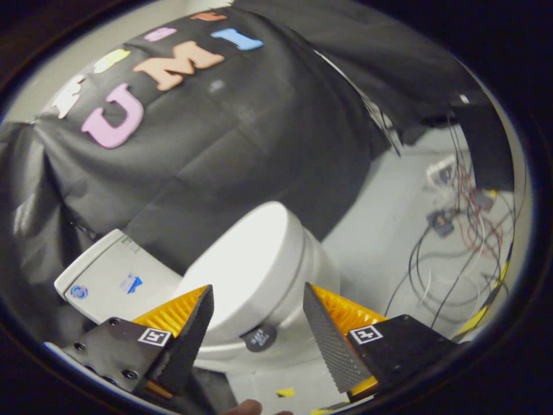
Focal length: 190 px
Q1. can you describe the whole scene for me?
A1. two gripper fingers reach in from the bottom toward a rounded white object, with a pale flat-topped piece carrying blue markings on its left. black cloth hangs behind them with colorful cut-out letters along the top. on the right, a tangle of cables lies on a pale floor.

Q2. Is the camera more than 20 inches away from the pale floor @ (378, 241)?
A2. yep

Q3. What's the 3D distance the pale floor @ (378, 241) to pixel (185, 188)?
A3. My estimate is 32.1 inches.

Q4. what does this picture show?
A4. a fisheye view of a gripper with black and orange fingers in front of a rounded white object, with black cloth and colorful letters behind it.

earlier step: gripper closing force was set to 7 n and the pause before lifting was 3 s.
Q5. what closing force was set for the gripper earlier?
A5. 7 n

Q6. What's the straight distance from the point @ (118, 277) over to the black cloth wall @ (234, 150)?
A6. My estimate is 24.6 inches.

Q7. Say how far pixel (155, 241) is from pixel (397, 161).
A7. Around 56.6 inches, point to point.

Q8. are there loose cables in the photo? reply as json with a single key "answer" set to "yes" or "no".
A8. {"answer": "yes"}

